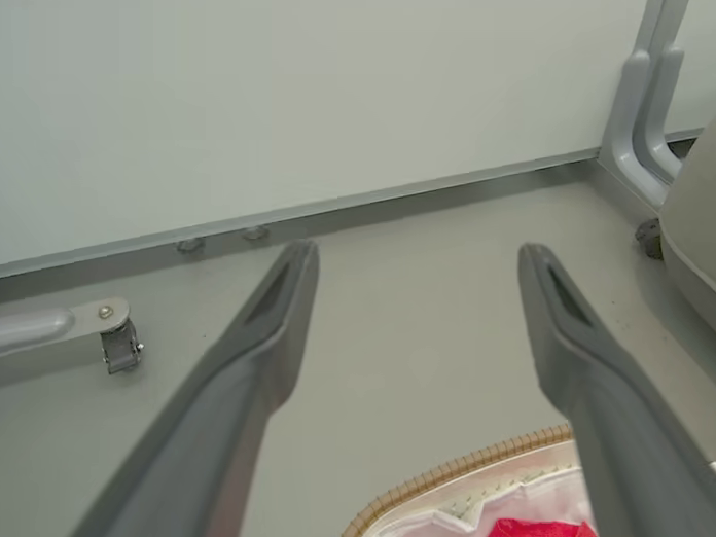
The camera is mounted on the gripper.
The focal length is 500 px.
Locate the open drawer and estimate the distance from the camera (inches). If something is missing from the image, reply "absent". absent
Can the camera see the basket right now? yes
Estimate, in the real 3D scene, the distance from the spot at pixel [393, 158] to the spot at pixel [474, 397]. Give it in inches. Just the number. 13.6
